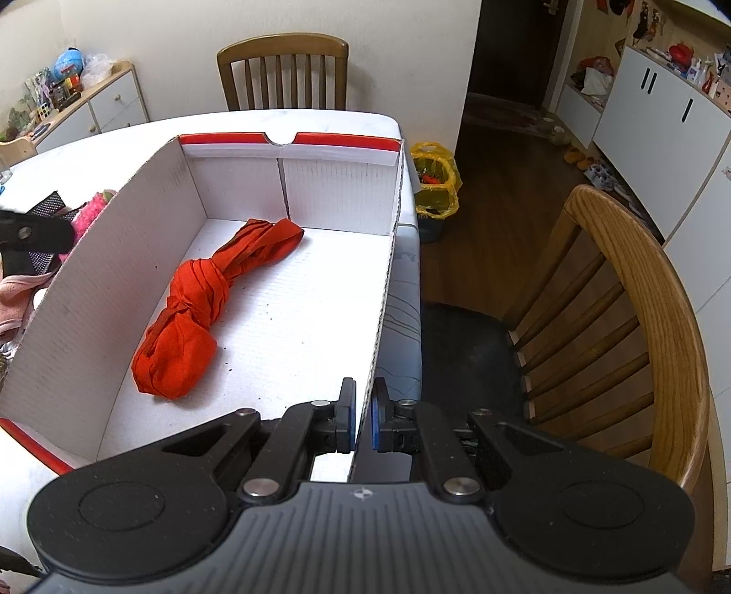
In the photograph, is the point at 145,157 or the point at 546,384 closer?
the point at 145,157

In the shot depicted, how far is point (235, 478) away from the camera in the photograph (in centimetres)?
6.6

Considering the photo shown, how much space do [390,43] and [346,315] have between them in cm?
107.3

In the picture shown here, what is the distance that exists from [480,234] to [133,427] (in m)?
1.436

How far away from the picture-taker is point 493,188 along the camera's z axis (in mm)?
1626

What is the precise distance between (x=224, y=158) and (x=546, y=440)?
283 millimetres

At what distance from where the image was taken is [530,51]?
191.9cm

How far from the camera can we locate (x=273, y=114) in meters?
0.479

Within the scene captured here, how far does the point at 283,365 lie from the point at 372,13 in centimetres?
112.0

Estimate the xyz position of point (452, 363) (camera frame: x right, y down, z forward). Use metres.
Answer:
(0.155, 0.112, 0.603)

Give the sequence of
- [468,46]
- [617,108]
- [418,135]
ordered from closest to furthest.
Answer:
1. [468,46]
2. [418,135]
3. [617,108]

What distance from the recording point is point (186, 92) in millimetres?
995

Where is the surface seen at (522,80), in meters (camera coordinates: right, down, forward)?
(1.271, -1.834, 2.143)

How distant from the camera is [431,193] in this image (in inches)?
48.13

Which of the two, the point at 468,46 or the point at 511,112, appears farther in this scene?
the point at 511,112

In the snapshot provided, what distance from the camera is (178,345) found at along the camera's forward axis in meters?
0.206

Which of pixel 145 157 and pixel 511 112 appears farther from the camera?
pixel 511 112

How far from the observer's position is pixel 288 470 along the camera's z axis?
6.1 cm

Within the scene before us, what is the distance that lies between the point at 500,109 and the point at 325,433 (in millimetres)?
2845

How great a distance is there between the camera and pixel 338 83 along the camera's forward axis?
903 mm

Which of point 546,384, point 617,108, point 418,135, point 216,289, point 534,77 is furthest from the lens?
point 534,77

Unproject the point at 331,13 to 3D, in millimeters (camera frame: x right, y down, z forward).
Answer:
(-118, -930, 790)

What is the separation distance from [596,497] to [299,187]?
279mm
